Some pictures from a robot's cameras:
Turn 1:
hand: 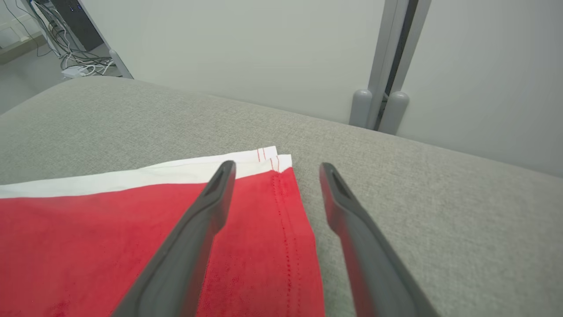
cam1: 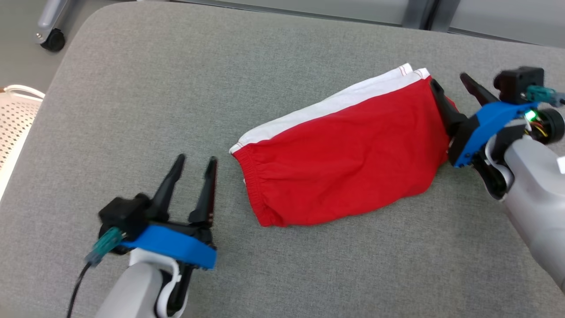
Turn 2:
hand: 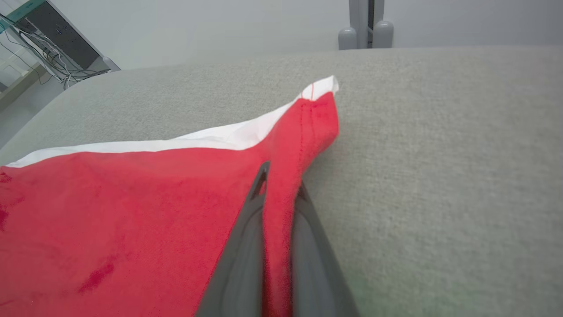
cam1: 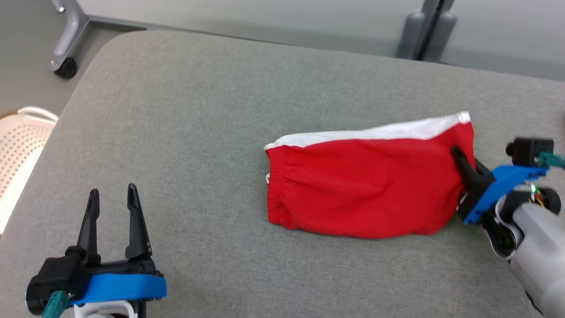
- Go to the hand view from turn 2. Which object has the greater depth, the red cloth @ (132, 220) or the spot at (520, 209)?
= red cloth @ (132, 220)
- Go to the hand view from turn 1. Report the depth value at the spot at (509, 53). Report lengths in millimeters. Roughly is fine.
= 314
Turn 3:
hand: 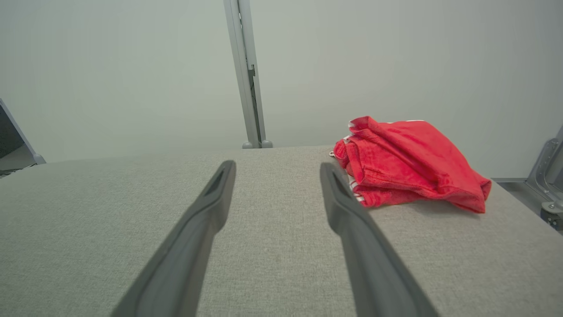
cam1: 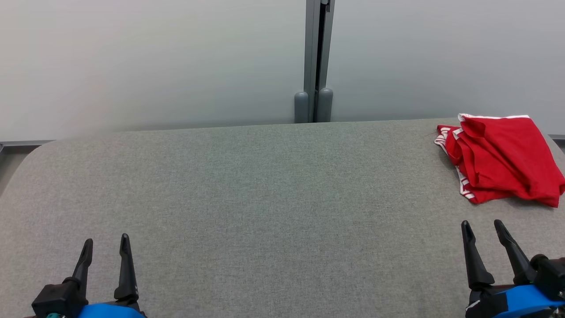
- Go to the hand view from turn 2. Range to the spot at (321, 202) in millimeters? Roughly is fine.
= 123
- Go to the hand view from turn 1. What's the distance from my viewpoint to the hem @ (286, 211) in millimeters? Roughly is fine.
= 145
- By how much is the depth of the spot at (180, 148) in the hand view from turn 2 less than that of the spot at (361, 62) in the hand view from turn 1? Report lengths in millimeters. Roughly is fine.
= 253
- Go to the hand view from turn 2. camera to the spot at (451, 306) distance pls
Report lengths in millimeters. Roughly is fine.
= 83
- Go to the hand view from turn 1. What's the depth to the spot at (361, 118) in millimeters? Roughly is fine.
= 499
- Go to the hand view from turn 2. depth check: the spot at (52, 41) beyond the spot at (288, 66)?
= yes
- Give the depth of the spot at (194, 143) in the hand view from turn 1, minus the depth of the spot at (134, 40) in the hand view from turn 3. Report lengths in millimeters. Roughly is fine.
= -418
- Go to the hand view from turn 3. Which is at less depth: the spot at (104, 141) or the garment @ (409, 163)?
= garment @ (409, 163)
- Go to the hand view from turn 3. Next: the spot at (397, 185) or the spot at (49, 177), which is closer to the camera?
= spot at (397, 185)
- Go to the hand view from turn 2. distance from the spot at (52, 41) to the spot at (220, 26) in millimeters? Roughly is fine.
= 1732
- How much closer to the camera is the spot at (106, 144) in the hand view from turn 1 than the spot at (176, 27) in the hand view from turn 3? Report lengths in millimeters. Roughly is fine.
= 382
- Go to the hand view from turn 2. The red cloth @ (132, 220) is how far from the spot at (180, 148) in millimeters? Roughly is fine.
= 61
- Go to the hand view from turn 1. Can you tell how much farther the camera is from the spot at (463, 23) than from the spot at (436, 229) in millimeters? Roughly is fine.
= 177
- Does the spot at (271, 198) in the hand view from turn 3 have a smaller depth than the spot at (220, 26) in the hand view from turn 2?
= yes
